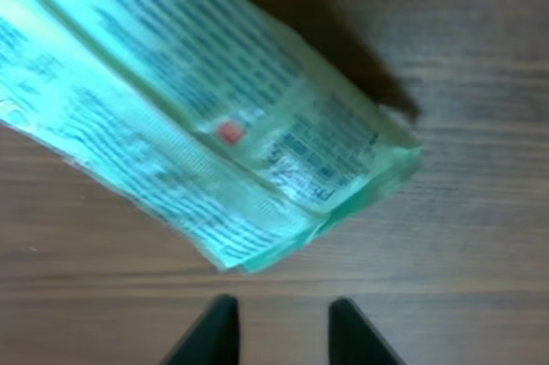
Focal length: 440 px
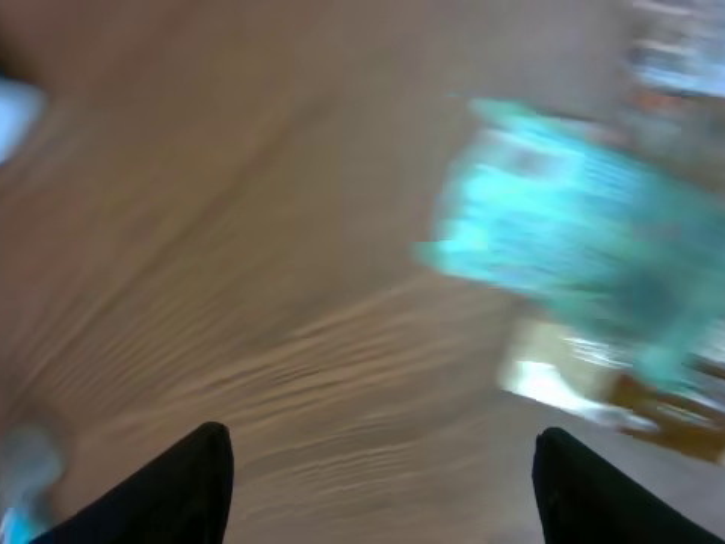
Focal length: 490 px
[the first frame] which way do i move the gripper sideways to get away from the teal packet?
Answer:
right
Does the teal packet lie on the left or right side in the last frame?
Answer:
right
